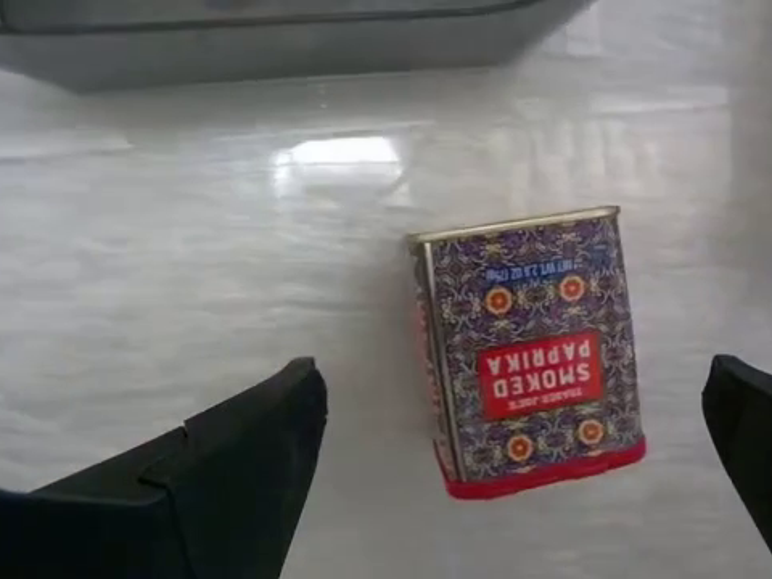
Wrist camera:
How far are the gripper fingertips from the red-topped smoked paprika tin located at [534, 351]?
49 millimetres.

